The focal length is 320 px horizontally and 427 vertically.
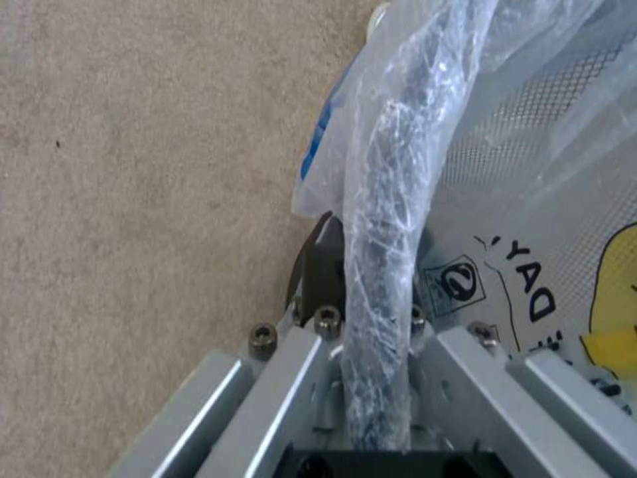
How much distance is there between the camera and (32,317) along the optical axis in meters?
0.316

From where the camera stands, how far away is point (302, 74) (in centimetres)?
40.5

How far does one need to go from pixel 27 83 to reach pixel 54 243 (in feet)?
0.410

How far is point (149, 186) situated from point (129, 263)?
0.065 m

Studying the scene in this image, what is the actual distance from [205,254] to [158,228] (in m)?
0.053

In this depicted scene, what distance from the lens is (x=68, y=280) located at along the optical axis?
32.5 cm

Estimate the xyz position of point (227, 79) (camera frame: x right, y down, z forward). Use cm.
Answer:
(-10.7, -14.2, 38.0)

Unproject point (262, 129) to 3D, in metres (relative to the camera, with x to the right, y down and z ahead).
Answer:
(-0.067, -0.099, 0.388)

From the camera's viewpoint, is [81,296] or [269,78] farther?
[269,78]

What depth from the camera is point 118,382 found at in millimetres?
331

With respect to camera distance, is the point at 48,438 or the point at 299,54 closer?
the point at 48,438

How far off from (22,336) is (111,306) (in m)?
0.079

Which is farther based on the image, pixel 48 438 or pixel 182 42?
pixel 182 42

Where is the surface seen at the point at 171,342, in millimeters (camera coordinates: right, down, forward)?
(-159, 84, 347)

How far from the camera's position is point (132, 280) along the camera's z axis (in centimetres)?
34.1

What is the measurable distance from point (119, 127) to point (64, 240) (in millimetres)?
104

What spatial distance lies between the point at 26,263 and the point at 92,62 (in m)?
0.170

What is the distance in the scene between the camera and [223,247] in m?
0.368

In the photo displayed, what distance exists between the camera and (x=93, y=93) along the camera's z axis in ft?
1.118

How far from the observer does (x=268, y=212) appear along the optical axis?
38.4 centimetres

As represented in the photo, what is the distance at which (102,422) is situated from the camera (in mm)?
323
